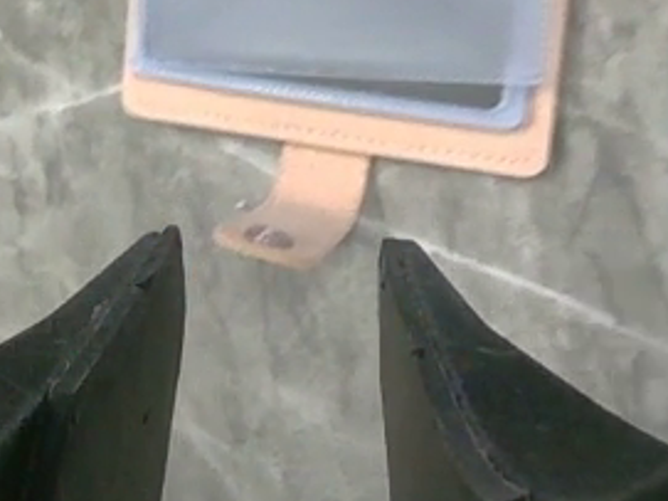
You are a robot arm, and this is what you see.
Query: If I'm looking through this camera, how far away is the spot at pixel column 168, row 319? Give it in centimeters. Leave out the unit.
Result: 13.3
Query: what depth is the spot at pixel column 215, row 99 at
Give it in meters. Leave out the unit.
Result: 0.253
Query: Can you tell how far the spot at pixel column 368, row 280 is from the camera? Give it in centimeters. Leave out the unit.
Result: 25.7
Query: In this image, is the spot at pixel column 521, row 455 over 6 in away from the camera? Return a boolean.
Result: false
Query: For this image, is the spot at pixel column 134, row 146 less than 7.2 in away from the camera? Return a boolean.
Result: false
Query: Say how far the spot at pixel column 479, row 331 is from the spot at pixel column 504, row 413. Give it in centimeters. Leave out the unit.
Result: 2.3
